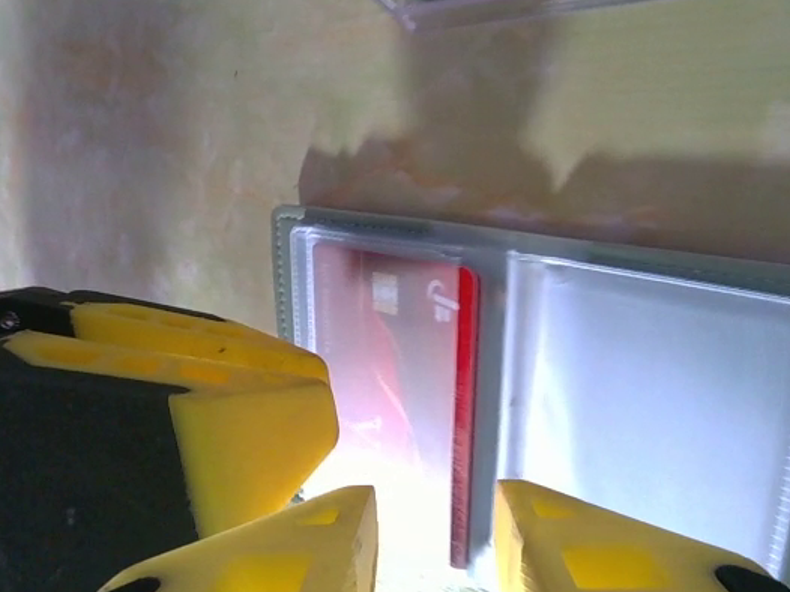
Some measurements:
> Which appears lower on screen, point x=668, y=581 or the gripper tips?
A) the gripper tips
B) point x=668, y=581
B) point x=668, y=581
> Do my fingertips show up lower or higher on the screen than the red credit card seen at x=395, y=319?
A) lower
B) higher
A) lower
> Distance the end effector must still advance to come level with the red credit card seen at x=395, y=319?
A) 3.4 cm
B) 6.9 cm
B) 6.9 cm
